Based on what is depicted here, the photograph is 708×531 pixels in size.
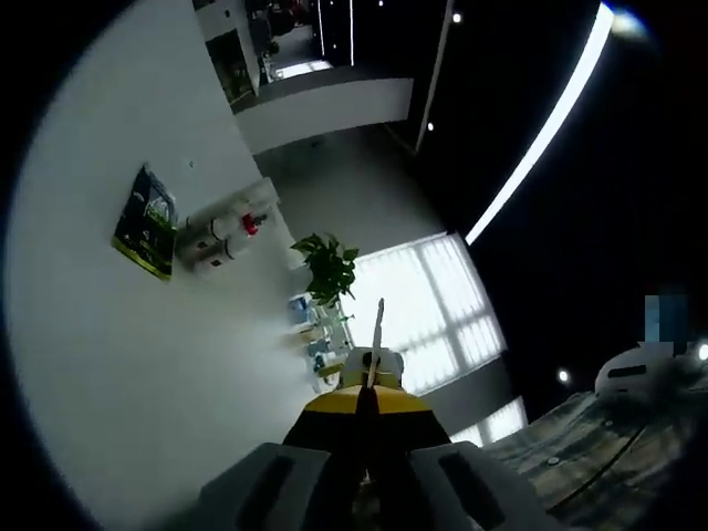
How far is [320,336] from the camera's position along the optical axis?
93.1cm

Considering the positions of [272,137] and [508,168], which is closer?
[508,168]

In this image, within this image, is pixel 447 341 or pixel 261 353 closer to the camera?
pixel 261 353

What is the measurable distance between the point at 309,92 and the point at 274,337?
8.347 feet

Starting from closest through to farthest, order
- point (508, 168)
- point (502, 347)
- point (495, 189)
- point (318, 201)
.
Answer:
point (508, 168) < point (495, 189) < point (502, 347) < point (318, 201)

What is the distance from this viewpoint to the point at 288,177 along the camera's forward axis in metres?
3.01

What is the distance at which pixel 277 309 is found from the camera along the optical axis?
0.77 metres

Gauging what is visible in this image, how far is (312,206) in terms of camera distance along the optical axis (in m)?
2.89

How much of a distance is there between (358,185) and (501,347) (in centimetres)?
284.2

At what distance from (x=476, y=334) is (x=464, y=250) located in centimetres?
108.4

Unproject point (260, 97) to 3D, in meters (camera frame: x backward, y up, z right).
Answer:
(-1.808, 2.034, -1.163)

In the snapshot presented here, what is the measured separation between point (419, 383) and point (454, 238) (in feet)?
6.09

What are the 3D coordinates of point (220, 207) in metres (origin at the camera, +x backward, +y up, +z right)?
(-0.289, 0.109, -0.215)

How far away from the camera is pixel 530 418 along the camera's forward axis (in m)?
2.20

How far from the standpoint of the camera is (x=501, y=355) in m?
2.45

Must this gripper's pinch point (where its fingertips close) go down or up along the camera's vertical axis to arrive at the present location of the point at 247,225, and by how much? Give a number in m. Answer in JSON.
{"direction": "up", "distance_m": 0.141}

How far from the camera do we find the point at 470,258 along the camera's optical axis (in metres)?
2.81

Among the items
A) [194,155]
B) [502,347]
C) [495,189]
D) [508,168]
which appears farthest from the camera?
[502,347]

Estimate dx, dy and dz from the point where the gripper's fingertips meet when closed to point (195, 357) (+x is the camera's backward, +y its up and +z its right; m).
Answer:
(-0.134, -0.061, -0.242)

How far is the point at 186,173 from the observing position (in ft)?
1.09

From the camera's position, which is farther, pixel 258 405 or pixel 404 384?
pixel 404 384

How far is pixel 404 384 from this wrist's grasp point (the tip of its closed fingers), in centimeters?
250.5

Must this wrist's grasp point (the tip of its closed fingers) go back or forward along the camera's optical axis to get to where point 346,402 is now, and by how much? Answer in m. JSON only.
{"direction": "back", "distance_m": 0.031}

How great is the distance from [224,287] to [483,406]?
9.614 feet

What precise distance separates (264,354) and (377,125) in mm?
4122

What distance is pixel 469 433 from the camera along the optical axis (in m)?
2.15

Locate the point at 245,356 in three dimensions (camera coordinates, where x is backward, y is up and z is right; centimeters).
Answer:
(-42.2, -15.8, -24.9)
